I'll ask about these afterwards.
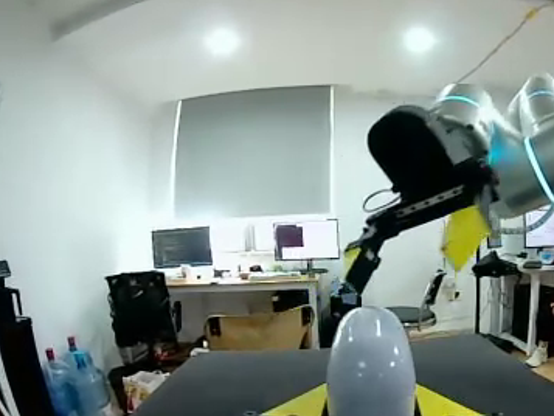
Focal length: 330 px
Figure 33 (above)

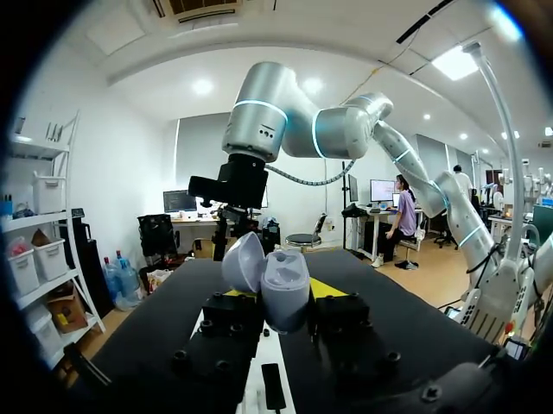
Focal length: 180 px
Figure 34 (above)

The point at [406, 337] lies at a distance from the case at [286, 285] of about 0.30m.
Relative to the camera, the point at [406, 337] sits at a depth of 0.20m.
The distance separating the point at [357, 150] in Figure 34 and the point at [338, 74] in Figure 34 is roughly 2.16m.
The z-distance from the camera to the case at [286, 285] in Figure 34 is 0.09m.
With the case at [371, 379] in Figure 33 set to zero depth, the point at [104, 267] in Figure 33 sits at 2.40m.
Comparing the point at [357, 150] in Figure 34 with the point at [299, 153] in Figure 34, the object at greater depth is the point at [299, 153] in Figure 34.
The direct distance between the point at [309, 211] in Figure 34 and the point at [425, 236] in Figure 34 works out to 2.81m.
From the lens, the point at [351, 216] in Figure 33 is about 2.87m away.
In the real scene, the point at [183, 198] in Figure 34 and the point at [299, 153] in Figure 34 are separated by 2.71m, point to point.
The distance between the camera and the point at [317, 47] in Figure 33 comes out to 2.36m.
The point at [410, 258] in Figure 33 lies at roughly 2.73m from the camera.
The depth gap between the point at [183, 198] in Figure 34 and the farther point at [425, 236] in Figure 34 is 0.64m.
